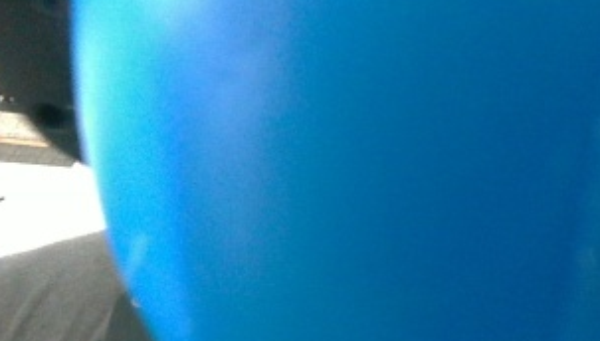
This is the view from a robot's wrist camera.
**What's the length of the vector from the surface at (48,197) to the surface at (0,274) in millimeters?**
~834 mm.

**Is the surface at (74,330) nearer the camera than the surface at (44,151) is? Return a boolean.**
True

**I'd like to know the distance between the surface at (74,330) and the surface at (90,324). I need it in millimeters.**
~14 mm.

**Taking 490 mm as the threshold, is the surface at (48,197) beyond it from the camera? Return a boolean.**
True

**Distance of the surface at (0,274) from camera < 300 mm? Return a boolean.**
False

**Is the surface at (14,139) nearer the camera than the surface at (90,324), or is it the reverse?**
The surface at (90,324).

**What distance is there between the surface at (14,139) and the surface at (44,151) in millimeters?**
~110 mm.

